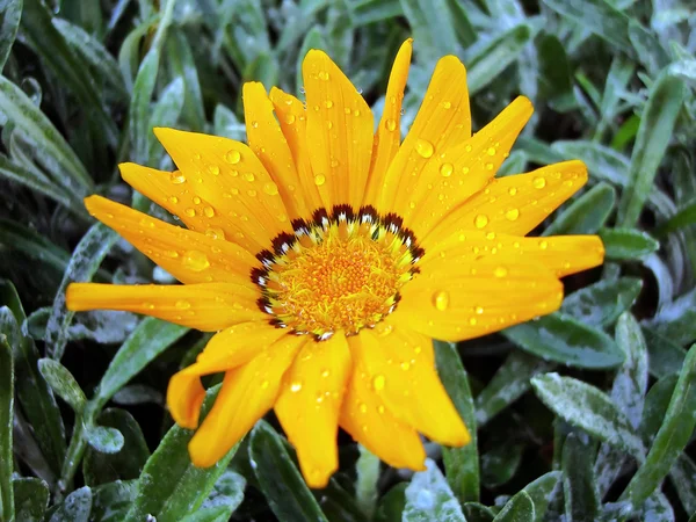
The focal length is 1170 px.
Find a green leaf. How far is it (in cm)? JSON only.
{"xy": [466, 411], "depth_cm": 18.7}
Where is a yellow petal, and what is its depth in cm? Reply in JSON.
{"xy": [173, 302], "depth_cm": 15.6}
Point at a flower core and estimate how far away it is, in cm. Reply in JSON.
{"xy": [336, 272], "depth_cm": 18.8}
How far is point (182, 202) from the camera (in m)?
0.17
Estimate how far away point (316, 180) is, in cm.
18.3
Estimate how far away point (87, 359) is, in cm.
21.1
